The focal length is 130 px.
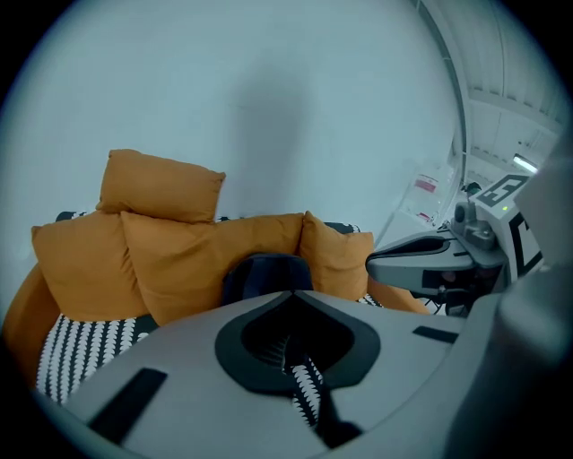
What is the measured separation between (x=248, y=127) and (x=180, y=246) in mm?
374

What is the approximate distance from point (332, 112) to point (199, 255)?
628 mm

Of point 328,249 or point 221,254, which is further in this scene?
point 328,249

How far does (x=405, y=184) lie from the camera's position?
0.766 metres

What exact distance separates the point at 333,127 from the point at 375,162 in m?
0.321

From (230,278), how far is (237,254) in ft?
0.198

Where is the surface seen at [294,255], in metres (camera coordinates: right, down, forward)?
(0.026, 0.084, 0.436)

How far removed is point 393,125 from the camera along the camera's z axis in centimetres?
49.9

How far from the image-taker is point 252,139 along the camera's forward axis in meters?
0.363

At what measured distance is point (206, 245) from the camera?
282 mm

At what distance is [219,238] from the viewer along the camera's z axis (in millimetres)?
299

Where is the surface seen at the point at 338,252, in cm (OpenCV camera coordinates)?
(18.1, 8.0, 45.0)

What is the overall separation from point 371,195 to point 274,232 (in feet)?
2.083

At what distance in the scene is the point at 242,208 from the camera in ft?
1.518

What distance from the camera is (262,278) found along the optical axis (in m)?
0.313

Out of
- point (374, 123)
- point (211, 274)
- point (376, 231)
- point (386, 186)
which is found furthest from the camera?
point (376, 231)

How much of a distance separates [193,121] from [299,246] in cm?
49.4

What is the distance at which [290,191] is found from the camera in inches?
19.77

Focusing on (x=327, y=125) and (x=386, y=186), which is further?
(x=386, y=186)

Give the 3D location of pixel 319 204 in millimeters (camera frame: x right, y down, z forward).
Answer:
(148, -110, 587)

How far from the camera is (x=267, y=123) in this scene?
1.158ft

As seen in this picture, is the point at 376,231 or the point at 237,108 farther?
the point at 376,231

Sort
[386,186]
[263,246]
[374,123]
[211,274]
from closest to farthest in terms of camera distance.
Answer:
[211,274], [263,246], [374,123], [386,186]
